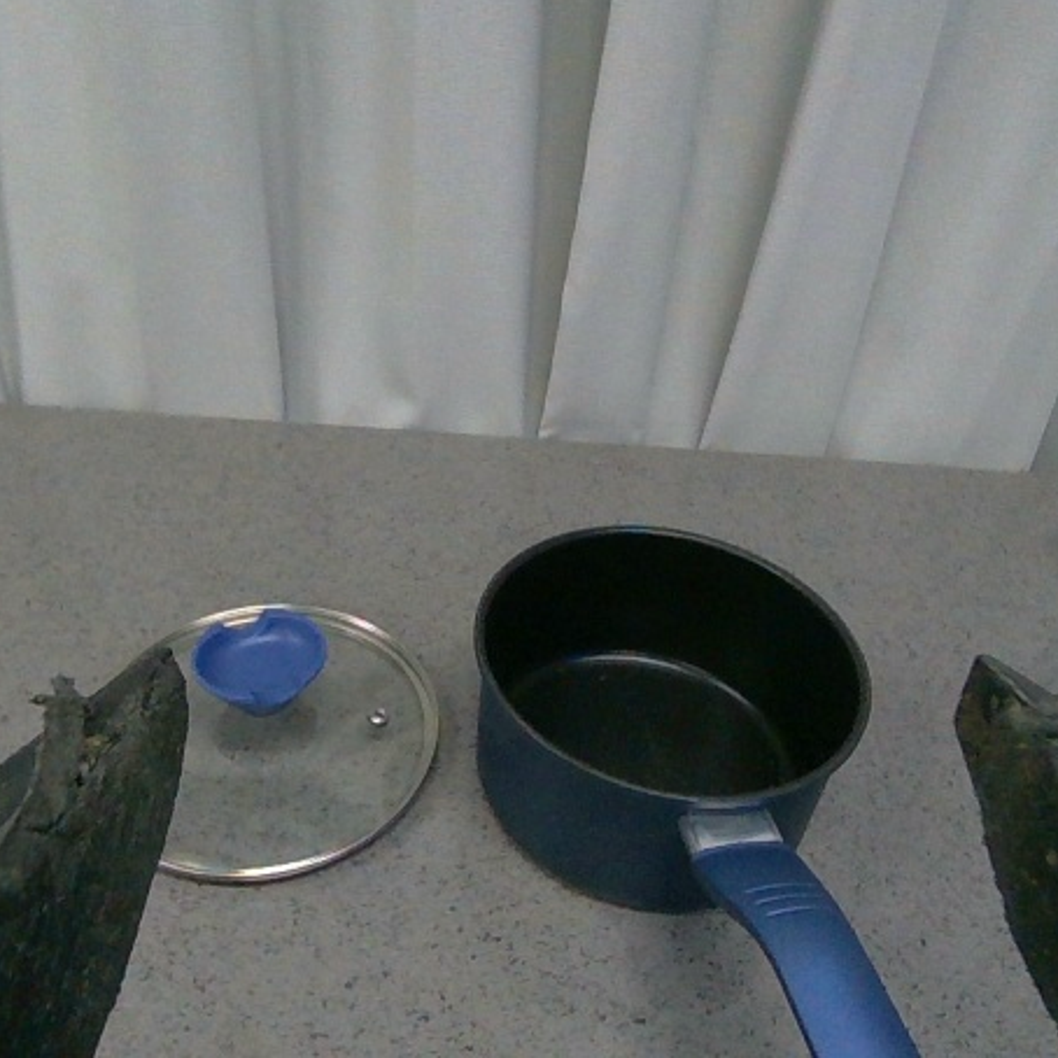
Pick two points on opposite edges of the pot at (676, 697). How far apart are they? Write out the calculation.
Real size ~ 13.6 cm
Opposite edges: (502, 823), (823, 782)
Size in pixels = sqrt((823 - 502)**2 + (823 - 782)**2) = 324 px
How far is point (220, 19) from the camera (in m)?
0.561
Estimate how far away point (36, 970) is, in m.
0.072
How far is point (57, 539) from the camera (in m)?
0.580
